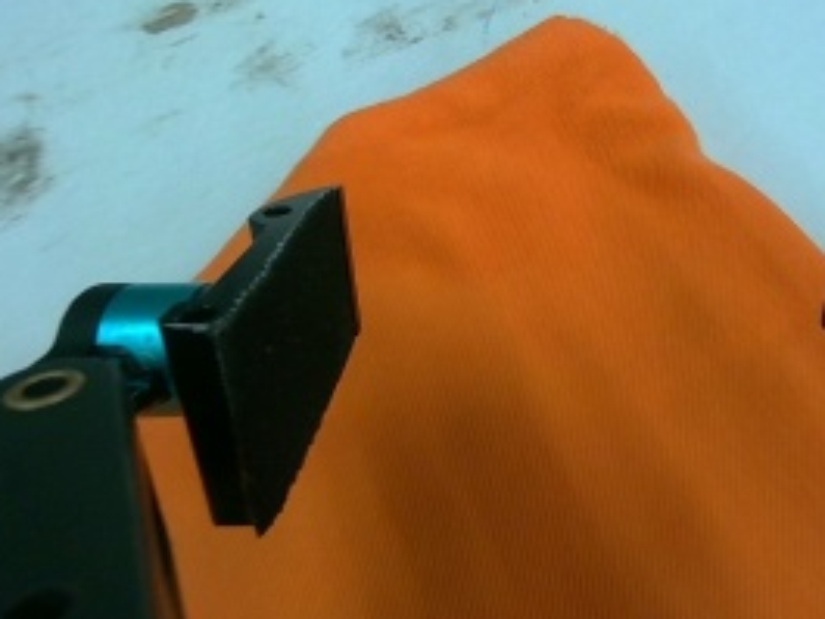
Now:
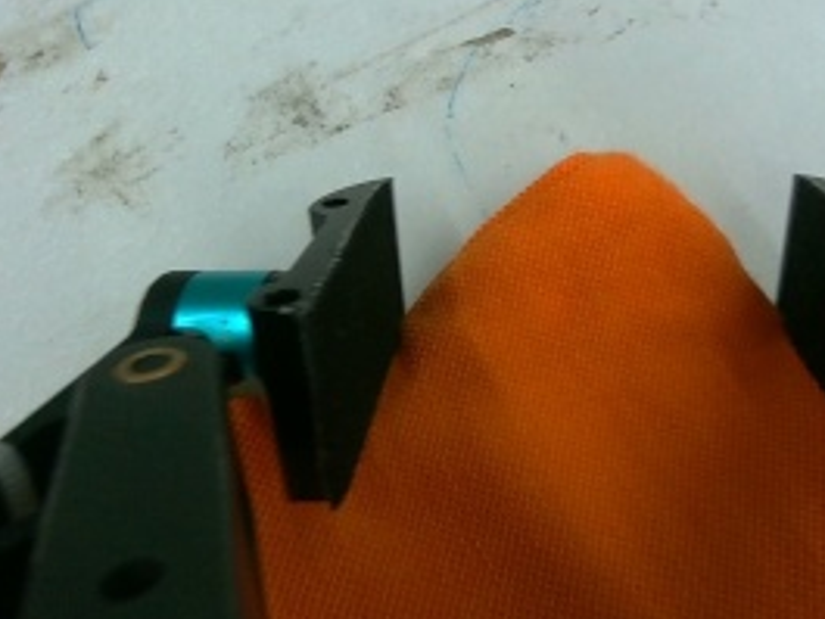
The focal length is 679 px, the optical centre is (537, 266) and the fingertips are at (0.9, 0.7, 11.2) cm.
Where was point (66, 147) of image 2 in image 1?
[241, 55]
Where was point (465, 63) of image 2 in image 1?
[494, 3]
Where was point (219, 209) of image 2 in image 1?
[341, 86]
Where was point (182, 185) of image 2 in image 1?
[317, 73]
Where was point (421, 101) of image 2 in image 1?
[467, 24]
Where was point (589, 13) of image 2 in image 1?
out of view
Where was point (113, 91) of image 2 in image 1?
[268, 23]
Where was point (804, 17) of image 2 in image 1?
out of view
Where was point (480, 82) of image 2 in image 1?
[504, 13]
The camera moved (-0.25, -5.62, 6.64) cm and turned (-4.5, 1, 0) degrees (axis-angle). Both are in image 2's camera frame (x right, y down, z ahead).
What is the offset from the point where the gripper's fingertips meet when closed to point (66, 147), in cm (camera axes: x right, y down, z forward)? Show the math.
Same point in image 1: (241, 55)
Lens distortion: small
With the camera's turn undone = (241, 55) rotated by (4.5, -1, 0) degrees = (218, -7)
Disparity in y = -7 − 147 = -154 px
Pixels from centre = -7 − 266 = -273 px
Depth = (focal length × move down − pixels from centre × move ahead) ÷ disparity = (679 × (-5.62) − (-273) × 6.64) ÷ (-154) = (-3815.98 − (-1812.72)) ÷ (-154) = -2003.26 ÷ (-154) = 13.0 cm
Right of the camera = (x − centre x) × depth ÷ focal length = (66 − 537) × 13.0 ÷ 679 = -9.0 cm
Down from the camera = (y − centre y) × depth ÷ focal length = (147 − 266) × 13.0 ÷ 679 = -2.3 cm
From the fingertips = (right, down, depth) − fingertips = (-9.0, -2.3, 13.0) − (0.9, 0.7, 11.2) = (-9.9, -3.0, 1.8) cm
Would the fingertips close on that exact spot? no
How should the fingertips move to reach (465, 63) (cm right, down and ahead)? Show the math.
Same point in image 1: (494, 3)
Lens distortion: small
With the camera's turn undone = (494, 3) rotated by (4.5, -1, 0) degrees = (480, -61)
Disparity in y = -61 − 63 = -124 px
Pixels from centre = -61 − 266 = -327 px
Depth = (focal length × move down − pixels from centre × move ahead) ÷ disparity = (679 × (-5.62) − (-327) × 6.64) ÷ (-124) = (-3815.98 − (-2171.28)) ÷ (-124) = -1644.7 ÷ (-124) = 13.3 cm
Right of the camera = (x − centre x) × depth ÷ focal length = (465 − 537) × 13.3 ÷ 679 = -1.4 cm
Down from the camera = (y − centre y) × depth ÷ focal length = (63 − 266) × 13.3 ÷ 679 = -4.0 cm
From the fingertips = (right, down, depth) − fingertips = (-1.4, -4.0, 13.3) − (0.9, 0.7, 11.2) = (-2.3, -4.7, 2.1) cm
Would the fingertips close on that exact spot? no
